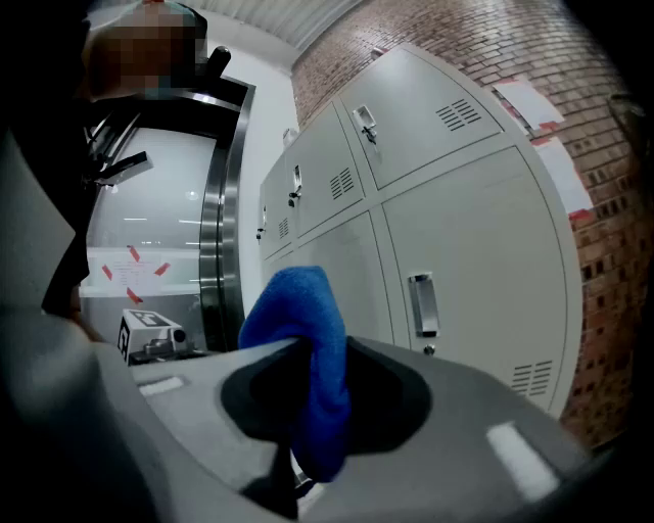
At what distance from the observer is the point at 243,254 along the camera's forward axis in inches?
27.80

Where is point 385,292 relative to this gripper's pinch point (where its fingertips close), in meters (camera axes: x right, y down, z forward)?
(0.117, 0.008, 0.173)

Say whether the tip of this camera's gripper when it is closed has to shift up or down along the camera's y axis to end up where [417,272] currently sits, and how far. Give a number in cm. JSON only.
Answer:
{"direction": "up", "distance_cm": 3.3}

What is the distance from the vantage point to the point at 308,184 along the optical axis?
463mm

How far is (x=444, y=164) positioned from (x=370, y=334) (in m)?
0.348

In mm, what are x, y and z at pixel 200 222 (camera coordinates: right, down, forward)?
(-742, -224, 742)

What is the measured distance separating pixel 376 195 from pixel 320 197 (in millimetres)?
179

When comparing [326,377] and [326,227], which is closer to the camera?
[326,377]

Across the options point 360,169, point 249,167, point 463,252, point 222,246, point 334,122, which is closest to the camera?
point 463,252

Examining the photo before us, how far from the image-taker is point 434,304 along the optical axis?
8.46 inches

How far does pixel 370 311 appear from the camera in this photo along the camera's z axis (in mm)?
301

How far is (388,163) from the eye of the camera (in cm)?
27.2

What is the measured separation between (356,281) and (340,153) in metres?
0.335

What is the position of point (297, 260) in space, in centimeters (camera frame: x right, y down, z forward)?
(-9.5, 0.2, 48.9)

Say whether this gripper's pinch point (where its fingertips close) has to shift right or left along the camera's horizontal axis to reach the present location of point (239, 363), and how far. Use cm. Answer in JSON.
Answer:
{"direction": "left", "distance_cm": 3.5}

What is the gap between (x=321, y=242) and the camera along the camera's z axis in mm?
411

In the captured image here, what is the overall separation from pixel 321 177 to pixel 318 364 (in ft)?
1.485

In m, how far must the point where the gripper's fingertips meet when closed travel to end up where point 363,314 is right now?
0.231

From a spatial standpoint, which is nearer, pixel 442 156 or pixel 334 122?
pixel 442 156

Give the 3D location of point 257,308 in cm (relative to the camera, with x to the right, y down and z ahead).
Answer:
(-4.9, 3.4, 9.9)

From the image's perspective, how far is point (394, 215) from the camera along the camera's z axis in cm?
26.7

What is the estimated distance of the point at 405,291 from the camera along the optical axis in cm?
25.2

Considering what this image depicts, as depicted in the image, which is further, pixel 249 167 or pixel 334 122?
pixel 249 167

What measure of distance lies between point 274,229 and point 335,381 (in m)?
0.623

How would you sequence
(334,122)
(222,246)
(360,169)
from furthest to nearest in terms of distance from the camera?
(222,246), (334,122), (360,169)

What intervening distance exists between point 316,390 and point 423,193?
11.89 inches

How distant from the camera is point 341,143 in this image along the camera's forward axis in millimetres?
362
